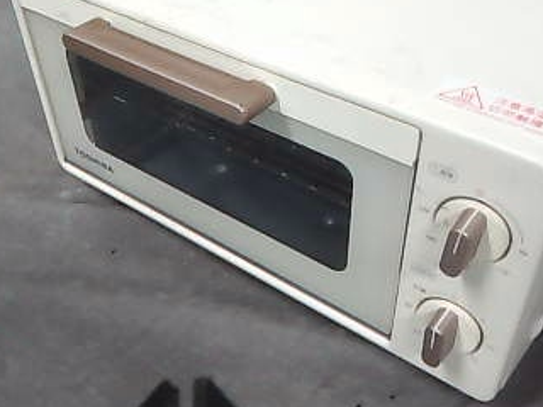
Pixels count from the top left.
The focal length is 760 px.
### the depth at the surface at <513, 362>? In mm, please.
About 441 mm.

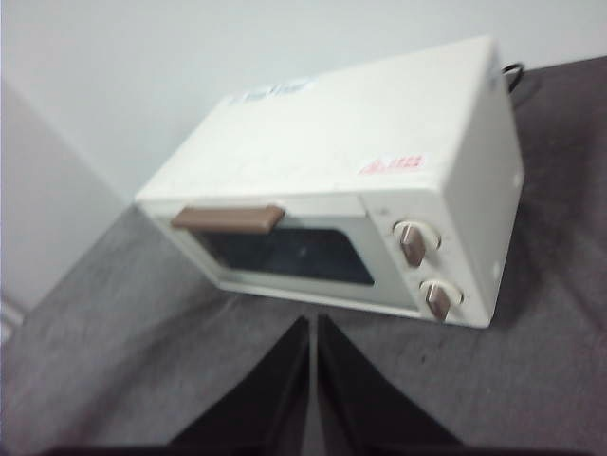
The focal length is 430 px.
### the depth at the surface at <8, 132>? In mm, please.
About 1289 mm.

